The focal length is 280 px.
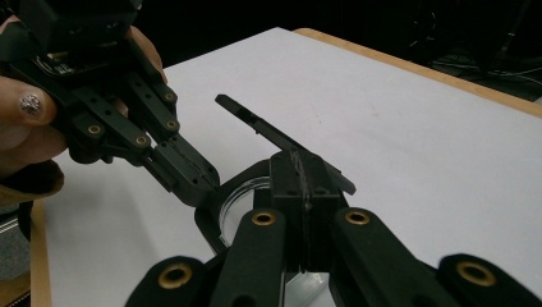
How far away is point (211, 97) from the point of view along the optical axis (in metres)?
0.421

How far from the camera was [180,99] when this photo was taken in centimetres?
42.7

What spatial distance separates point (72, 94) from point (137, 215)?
15.9 cm

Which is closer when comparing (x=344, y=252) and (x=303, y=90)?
(x=344, y=252)

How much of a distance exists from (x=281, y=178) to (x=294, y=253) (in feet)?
0.075

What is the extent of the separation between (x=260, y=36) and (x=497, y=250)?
0.529m

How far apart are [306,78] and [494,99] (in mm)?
253

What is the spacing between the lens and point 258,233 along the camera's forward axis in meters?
0.066

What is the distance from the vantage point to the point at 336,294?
7.1 centimetres

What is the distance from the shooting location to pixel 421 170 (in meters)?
0.279

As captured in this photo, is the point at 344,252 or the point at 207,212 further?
the point at 207,212

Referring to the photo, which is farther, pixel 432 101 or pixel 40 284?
pixel 432 101

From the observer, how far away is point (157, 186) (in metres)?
0.302

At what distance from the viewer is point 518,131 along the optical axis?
0.306 metres

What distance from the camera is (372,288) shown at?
51 mm

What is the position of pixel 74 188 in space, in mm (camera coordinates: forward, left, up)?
(310, 220, -40)

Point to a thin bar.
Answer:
[275, 137]

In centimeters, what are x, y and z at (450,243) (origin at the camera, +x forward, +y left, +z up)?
(22.2, -14.5, -7.3)
